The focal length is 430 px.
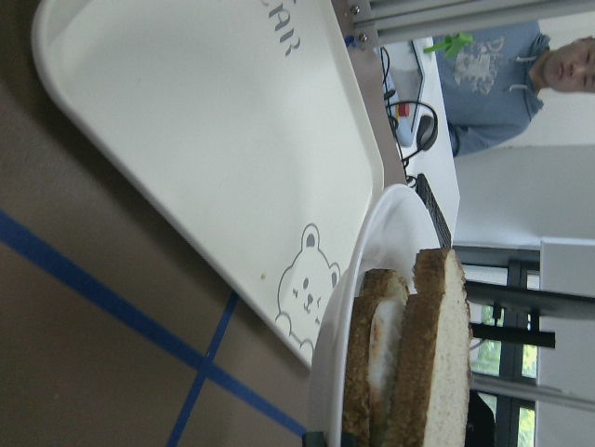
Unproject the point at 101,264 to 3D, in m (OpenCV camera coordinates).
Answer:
(-0.098, 0.020, 0.217)

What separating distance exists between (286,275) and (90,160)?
194 millimetres

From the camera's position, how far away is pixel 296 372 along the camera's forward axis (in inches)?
14.94

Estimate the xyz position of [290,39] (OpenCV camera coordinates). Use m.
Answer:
(-0.006, -0.159, 0.370)

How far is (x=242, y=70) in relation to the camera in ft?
1.029

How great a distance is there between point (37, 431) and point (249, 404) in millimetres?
159

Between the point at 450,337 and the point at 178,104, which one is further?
the point at 178,104

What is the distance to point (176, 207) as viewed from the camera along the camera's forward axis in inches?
10.17

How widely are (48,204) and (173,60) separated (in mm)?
115

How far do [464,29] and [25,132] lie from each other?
412 mm

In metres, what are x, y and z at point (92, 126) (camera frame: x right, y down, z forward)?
(-0.101, -0.049, 0.211)

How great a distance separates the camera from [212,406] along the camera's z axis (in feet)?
0.944

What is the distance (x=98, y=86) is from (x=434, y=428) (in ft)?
0.700

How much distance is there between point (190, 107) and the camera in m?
0.269

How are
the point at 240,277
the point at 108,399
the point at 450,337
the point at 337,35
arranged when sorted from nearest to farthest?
the point at 450,337 → the point at 108,399 → the point at 240,277 → the point at 337,35

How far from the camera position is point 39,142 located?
190 mm

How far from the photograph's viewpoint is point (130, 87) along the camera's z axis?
23.1cm

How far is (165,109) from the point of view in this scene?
9.94 inches

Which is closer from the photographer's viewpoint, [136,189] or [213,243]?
[136,189]

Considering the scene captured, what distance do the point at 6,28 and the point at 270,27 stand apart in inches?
8.21

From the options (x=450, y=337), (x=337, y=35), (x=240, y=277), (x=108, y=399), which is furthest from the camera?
(x=337, y=35)

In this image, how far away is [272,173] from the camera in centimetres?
34.8
